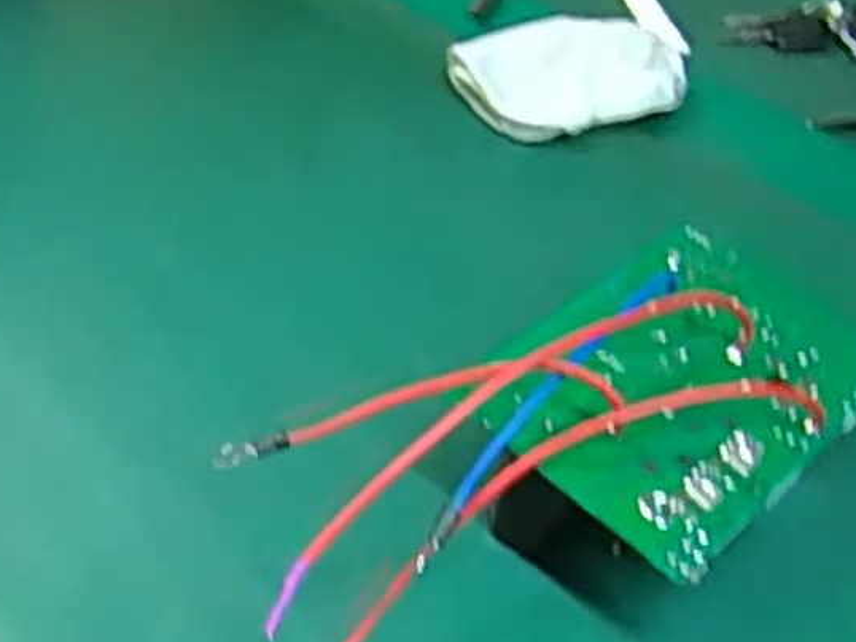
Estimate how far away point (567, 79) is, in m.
0.650
